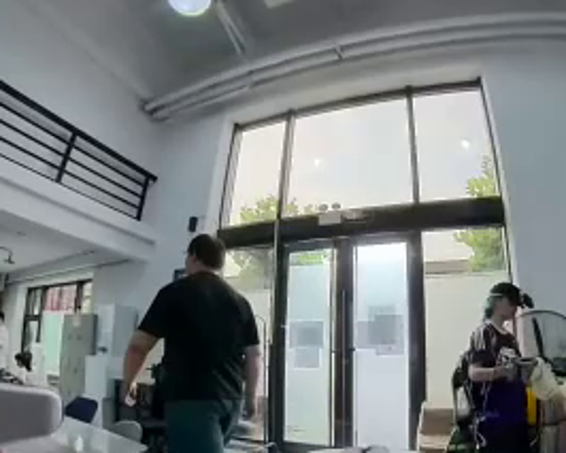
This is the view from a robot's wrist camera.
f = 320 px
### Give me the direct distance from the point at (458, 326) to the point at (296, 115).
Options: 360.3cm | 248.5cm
360.3cm

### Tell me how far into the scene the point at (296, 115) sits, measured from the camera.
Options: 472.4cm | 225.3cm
472.4cm

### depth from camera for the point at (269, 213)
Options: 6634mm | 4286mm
4286mm

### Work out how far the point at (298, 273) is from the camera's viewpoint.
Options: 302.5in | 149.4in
149.4in

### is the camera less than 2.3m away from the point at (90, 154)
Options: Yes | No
No

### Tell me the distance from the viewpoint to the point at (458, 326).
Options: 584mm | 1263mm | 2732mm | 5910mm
2732mm

